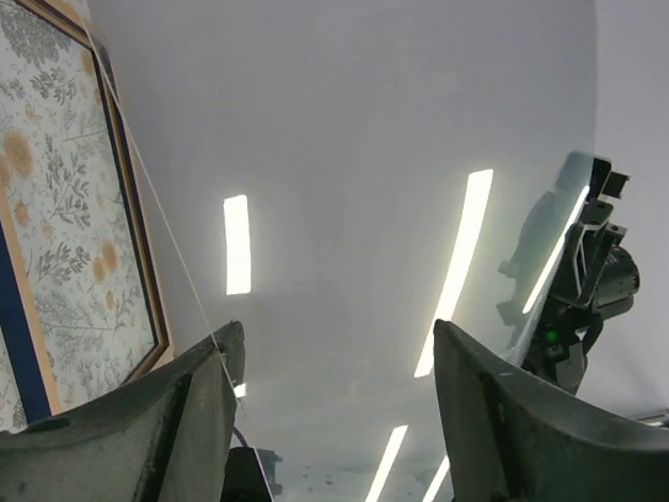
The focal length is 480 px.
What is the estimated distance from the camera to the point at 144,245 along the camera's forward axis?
68.0 cm

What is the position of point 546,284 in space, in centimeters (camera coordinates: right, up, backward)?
(18.3, -2.9, -41.1)

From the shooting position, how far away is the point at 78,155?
538 millimetres

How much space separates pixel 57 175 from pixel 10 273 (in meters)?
0.164

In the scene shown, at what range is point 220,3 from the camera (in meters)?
0.706

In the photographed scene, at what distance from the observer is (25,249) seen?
403 mm

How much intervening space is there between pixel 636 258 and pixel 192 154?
2.610ft

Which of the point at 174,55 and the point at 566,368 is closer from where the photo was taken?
the point at 566,368

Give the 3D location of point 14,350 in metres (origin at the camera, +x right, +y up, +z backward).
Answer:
(-0.239, -0.074, -0.358)

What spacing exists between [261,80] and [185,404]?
0.709 metres

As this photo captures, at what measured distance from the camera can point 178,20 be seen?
70.4cm

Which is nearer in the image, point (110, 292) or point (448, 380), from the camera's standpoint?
point (448, 380)

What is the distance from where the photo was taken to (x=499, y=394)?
0.287 ft

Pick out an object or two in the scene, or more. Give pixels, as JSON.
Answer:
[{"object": "glossy pane", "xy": [348, 158]}]

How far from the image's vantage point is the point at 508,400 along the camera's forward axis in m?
0.084

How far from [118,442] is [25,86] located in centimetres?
49.2

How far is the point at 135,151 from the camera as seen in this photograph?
2.339 feet

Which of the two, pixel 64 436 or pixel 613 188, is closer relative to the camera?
pixel 64 436
